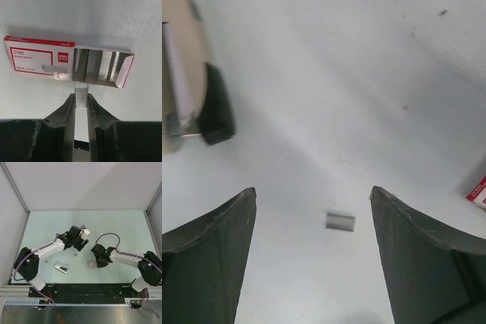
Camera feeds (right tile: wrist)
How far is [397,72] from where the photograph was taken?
0.21m

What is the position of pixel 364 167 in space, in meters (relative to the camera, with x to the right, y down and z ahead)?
(0.035, 0.005, 0.229)

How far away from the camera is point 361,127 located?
22.3cm

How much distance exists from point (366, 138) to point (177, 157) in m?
0.18

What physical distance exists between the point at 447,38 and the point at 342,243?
19.1 cm

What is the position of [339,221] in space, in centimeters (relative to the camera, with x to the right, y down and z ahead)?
(1.4, 5.4, 23.9)

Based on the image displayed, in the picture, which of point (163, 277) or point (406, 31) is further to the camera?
point (406, 31)

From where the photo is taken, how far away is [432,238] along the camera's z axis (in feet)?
0.27

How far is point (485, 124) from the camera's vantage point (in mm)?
213

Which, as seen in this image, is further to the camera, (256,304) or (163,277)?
(256,304)

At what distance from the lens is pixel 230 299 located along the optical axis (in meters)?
0.10

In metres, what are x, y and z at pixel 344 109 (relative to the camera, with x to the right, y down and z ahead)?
(0.017, -0.044, 0.222)

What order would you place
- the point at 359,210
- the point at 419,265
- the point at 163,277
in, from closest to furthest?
the point at 163,277 → the point at 419,265 → the point at 359,210

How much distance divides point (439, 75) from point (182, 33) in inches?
8.00

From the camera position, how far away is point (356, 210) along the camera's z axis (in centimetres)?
23.6

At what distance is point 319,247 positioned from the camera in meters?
0.25

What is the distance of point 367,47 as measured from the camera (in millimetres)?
212

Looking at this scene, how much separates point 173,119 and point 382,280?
23.6cm

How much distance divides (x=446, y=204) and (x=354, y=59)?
0.474 ft

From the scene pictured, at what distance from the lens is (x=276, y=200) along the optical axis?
9.54 inches

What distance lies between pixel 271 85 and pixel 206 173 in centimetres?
10.2

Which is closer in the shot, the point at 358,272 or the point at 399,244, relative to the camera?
the point at 399,244

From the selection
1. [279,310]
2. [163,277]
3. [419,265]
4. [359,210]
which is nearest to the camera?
[163,277]
